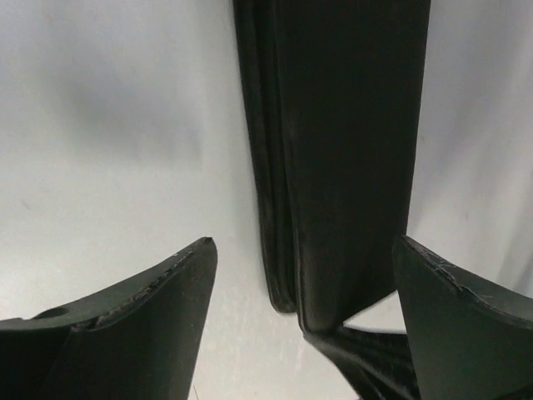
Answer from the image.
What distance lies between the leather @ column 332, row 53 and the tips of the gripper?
9.5 cm.

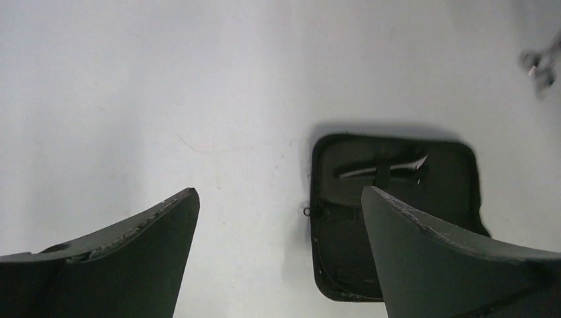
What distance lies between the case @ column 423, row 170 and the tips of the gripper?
26.5 cm.

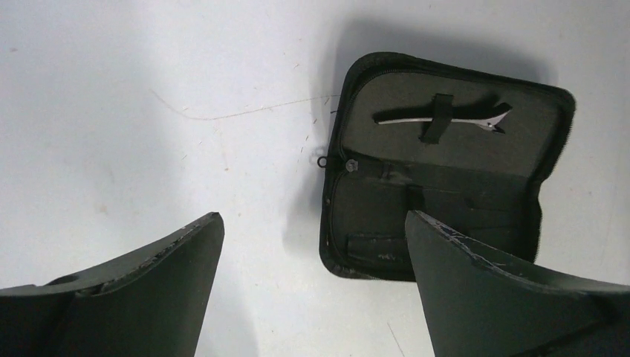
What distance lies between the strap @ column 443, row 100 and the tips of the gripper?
17.4 cm.

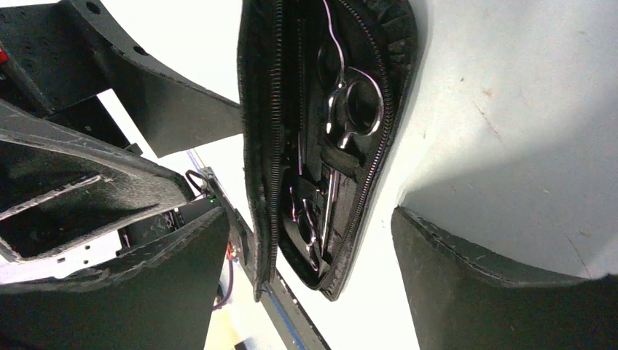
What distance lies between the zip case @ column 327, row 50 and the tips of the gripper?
7.5 cm.

